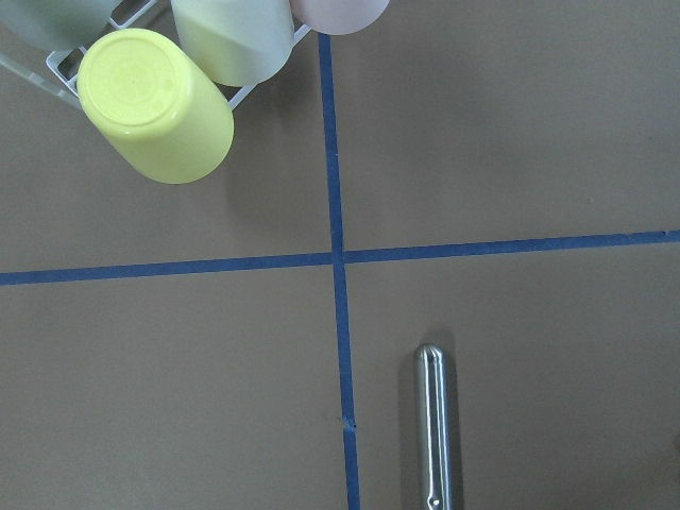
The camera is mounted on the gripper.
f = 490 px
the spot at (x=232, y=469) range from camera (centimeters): 40.0
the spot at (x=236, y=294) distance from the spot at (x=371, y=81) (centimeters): 20.4
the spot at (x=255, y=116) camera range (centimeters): 39.9
